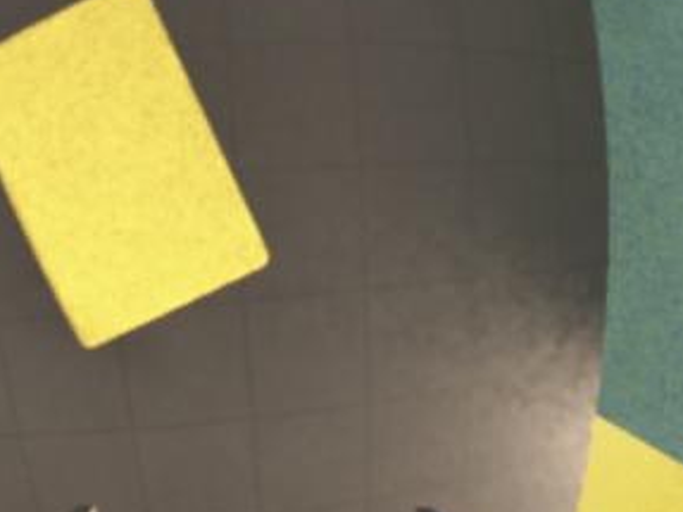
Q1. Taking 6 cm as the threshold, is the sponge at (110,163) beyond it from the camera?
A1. Yep

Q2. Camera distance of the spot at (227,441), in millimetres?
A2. Roughly 188 mm

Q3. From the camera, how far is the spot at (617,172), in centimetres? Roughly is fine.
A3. Roughly 59 cm

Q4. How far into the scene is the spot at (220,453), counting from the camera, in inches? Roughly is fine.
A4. Roughly 7 in

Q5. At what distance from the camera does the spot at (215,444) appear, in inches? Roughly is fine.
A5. Roughly 7 in

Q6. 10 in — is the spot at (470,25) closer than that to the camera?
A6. Yep

